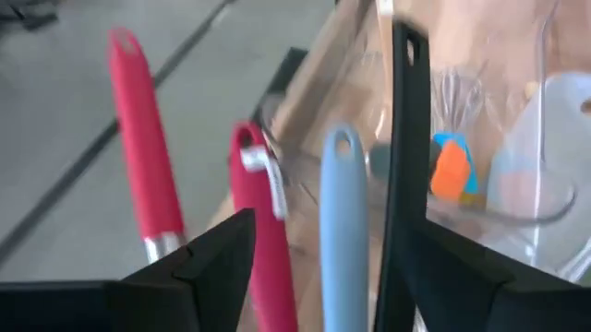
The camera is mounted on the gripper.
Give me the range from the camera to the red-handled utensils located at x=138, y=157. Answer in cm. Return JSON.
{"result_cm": 15.7}
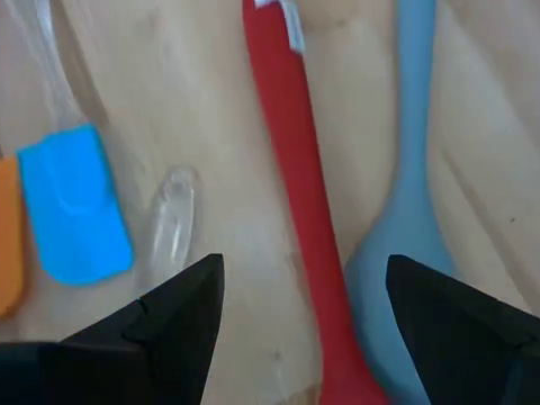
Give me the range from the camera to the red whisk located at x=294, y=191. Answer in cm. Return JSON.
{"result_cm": 14.7}
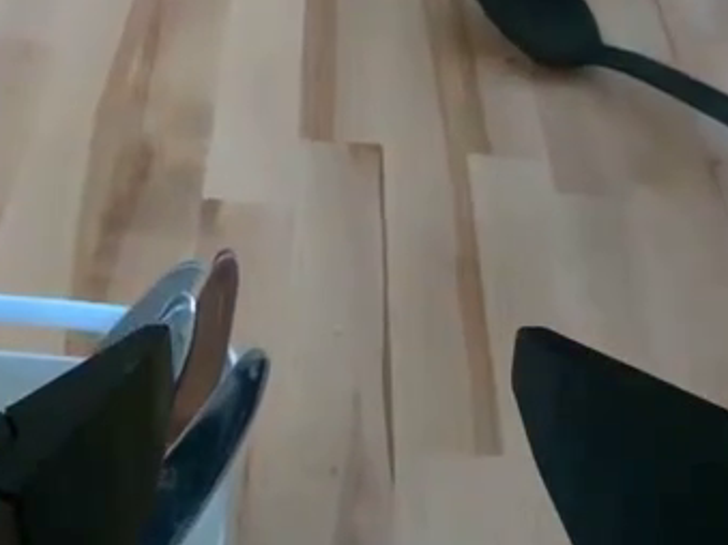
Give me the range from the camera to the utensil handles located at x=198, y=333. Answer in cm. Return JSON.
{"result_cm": 19.8}
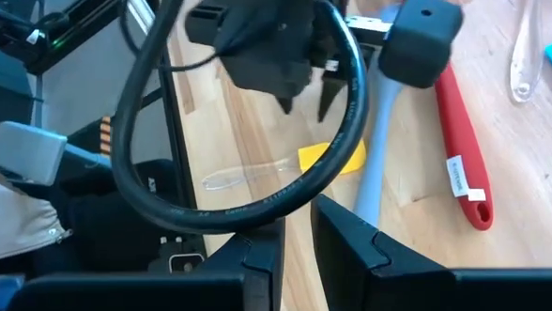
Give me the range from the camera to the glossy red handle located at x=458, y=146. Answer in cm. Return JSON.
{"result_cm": 22.3}
